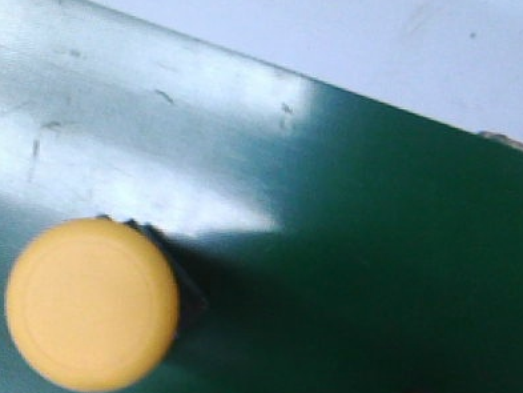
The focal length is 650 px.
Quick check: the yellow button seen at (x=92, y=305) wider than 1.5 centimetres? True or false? true
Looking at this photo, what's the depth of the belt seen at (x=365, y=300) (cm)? about 21.4 centimetres
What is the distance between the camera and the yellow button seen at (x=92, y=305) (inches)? about 5.6 inches
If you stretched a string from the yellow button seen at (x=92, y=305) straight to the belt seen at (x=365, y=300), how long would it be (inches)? about 4.1 inches
